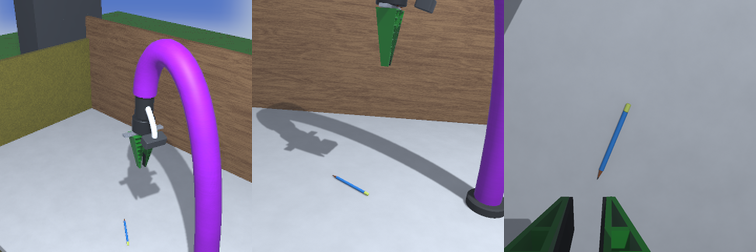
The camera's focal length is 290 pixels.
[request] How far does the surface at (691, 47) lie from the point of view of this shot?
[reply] 38.9 cm
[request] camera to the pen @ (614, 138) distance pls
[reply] 40.3 cm
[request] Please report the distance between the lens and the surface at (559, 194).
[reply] 42.3 cm
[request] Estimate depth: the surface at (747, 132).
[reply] 42.2 cm
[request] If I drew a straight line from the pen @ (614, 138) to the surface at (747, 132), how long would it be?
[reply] 18.7 cm
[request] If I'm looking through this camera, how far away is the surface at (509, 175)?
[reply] 41.1 cm
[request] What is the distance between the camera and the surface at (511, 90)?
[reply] 38.4 cm
